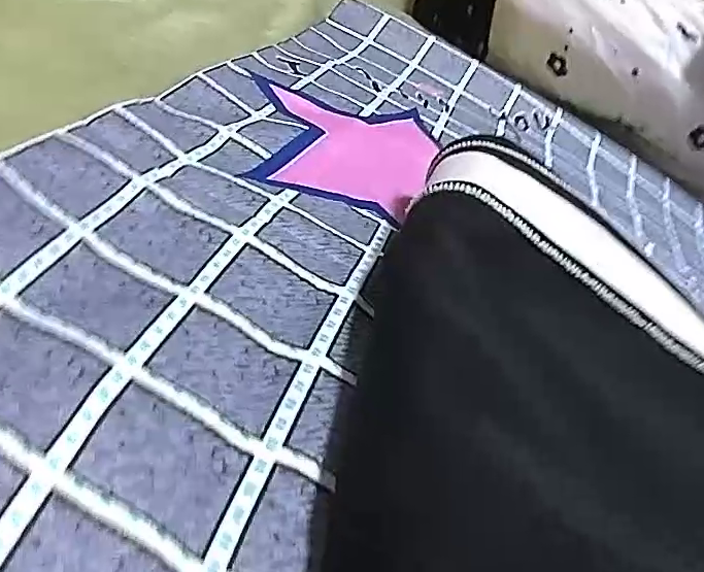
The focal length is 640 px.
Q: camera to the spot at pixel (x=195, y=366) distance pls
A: It's about 164 millimetres away.
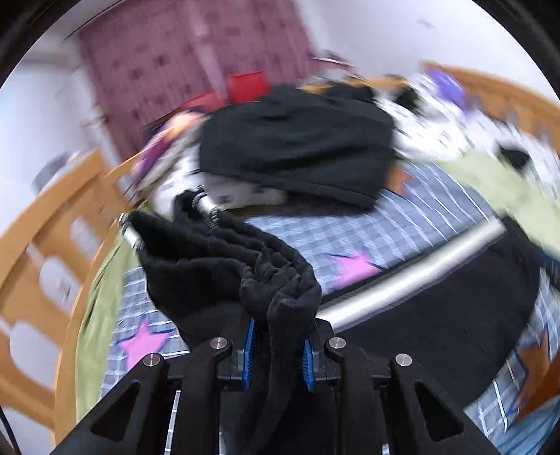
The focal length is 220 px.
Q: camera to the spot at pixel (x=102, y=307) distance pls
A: It's about 459 millimetres away.
